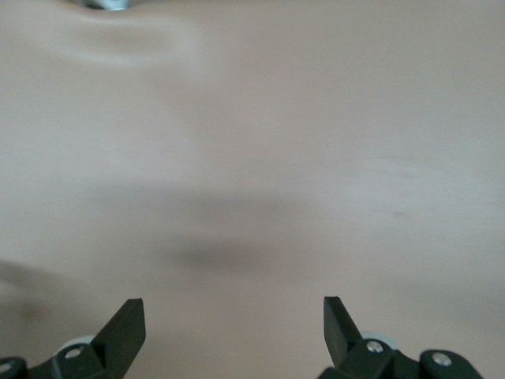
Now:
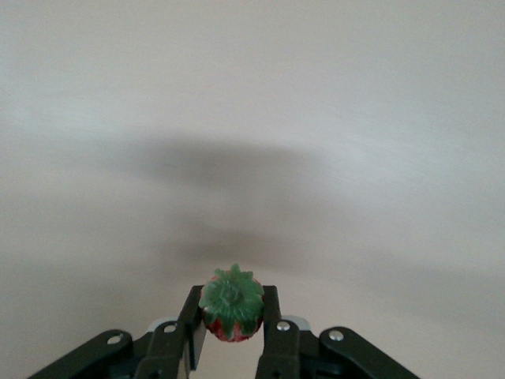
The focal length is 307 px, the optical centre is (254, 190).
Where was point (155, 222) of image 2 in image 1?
[385, 256]
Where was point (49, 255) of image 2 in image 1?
[294, 284]
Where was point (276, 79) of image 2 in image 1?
[479, 152]
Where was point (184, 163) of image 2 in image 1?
[408, 212]
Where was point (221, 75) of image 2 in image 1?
[436, 150]
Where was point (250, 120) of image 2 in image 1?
[460, 181]
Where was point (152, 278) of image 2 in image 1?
[382, 300]
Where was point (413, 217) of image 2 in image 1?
out of view
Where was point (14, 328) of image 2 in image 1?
[261, 343]
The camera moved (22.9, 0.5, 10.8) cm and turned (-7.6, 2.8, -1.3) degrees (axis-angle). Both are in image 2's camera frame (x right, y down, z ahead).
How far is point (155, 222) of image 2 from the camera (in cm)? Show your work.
In image 1: (385, 256)
Lens distortion: small
With the camera's turn undone = (385, 256) rotated by (7.6, -2.8, 1.3) degrees = (364, 216)
Parallax in x = 364 − 155 = 209 px
Pixels from centre = 364 − 254 = 110 px
Depth = (focal length × move right − pixels from centre × move ahead) / parallax = (307 × 22.9 − 110 × 10.8) / 209 = (7030.3 − 1188) / 209 = 5842.3 / 209 = 28.0 cm
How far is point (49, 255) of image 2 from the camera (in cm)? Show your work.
In image 1: (294, 284)
Lens distortion: small
With the camera's turn undone = (294, 284) rotated by (7.6, -2.8, 1.3) degrees = (276, 241)
Parallax in x = 276 − 49 = 227 px
Pixels from centre = 276 − 254 = 22 px
Depth = (focal length × move right − pixels from centre × move ahead) / parallax = (307 × 22.9 − 22 × 10.8) / 227 = (7030.3 − 237.6) / 227 = 6792.7 / 227 = 29.9 cm
